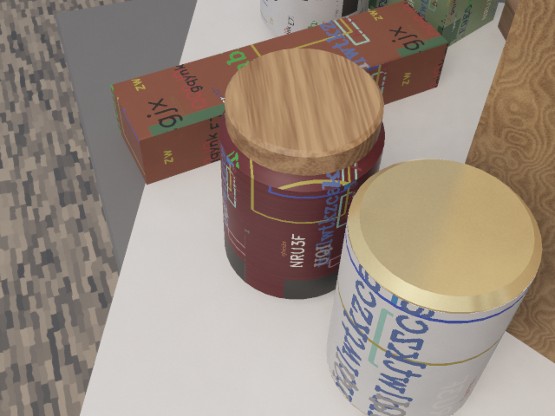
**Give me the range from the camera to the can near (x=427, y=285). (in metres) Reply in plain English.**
Around 0.254 m.

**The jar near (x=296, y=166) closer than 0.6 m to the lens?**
yep

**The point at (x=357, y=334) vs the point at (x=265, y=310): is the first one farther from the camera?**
nope

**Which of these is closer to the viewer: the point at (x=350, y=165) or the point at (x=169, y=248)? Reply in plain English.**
The point at (x=350, y=165) is nearer the lens.

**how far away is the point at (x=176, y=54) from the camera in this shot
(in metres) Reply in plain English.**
Close to 0.505 m.

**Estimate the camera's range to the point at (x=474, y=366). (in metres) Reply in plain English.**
Close to 0.294 m.

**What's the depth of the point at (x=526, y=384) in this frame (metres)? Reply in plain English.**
0.351 m, roughly.

